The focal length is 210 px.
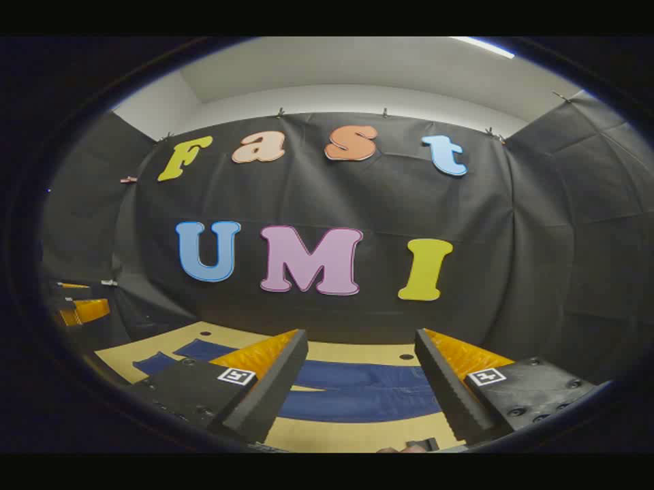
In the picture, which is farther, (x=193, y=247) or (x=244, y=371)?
(x=193, y=247)

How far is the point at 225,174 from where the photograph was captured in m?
0.760

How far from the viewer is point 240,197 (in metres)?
0.775

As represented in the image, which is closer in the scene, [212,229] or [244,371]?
[244,371]

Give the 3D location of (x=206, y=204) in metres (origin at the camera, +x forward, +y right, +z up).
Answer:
(0.740, -0.528, 0.206)

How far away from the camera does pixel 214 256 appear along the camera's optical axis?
0.782 meters

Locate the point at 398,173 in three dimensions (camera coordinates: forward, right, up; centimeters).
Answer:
(68.8, 25.3, 30.9)

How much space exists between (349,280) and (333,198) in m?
0.333

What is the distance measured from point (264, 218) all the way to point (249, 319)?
1.588 feet

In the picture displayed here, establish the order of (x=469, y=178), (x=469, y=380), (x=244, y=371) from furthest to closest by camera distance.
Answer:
(x=469, y=178), (x=244, y=371), (x=469, y=380)

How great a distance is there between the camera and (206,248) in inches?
30.01

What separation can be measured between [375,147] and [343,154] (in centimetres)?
13.0

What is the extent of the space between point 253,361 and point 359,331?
730mm

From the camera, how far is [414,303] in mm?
699

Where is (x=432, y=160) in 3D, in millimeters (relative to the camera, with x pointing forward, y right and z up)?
(673, 396, 394)

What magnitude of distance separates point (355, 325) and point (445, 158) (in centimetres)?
85.0

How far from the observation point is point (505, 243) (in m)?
0.622

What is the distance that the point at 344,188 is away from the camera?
2.353 ft

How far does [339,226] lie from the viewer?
28.23 inches

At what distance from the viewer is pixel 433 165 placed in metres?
0.671

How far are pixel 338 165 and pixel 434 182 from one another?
1.224 ft

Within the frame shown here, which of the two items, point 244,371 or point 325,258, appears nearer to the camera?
point 244,371

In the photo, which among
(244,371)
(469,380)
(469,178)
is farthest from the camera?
(469,178)
